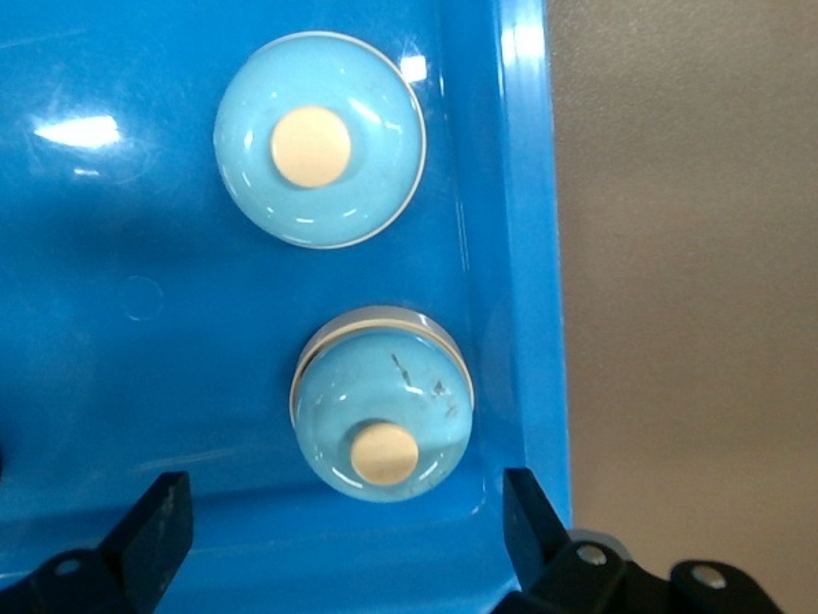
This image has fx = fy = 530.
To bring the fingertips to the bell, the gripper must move 0.4 in right, 0.8 in up and 0.3 in back.
